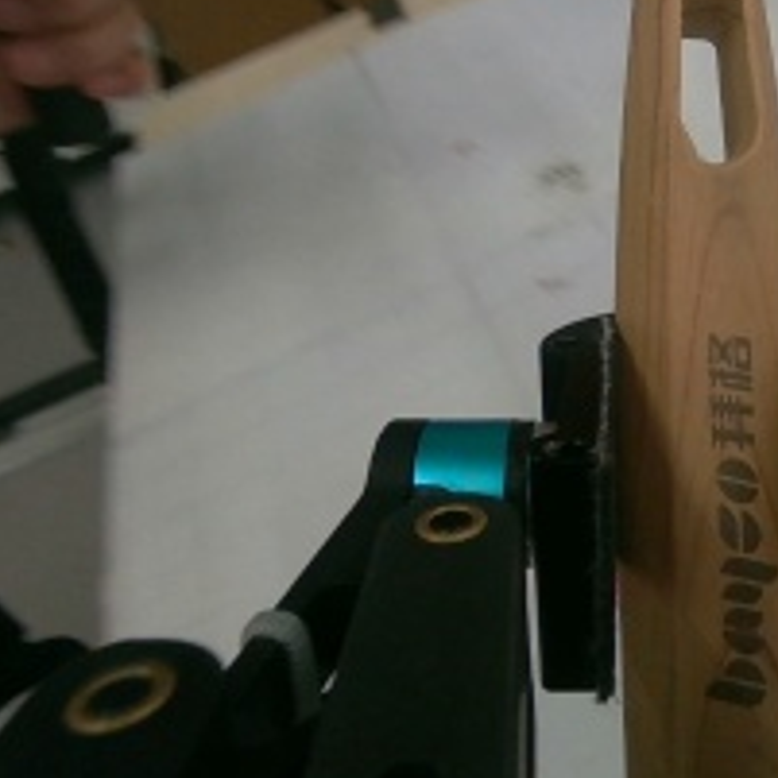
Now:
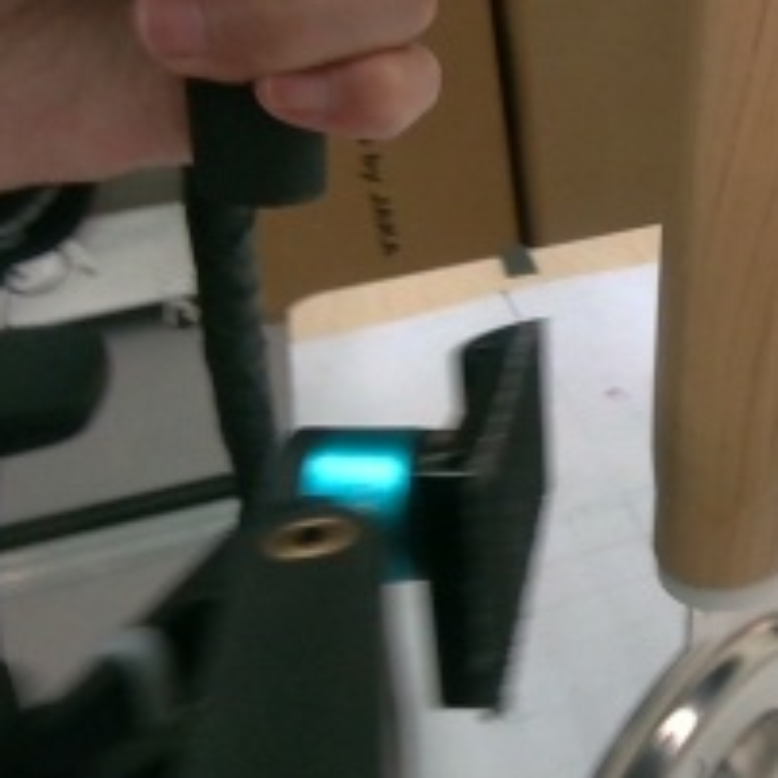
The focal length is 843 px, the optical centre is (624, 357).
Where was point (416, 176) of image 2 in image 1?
out of view
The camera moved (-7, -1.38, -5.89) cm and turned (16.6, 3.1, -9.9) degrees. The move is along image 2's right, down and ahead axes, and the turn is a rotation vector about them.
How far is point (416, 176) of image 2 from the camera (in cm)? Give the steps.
Same point in image 1: out of view, so can't triangulate
Depth: about 175.3 cm
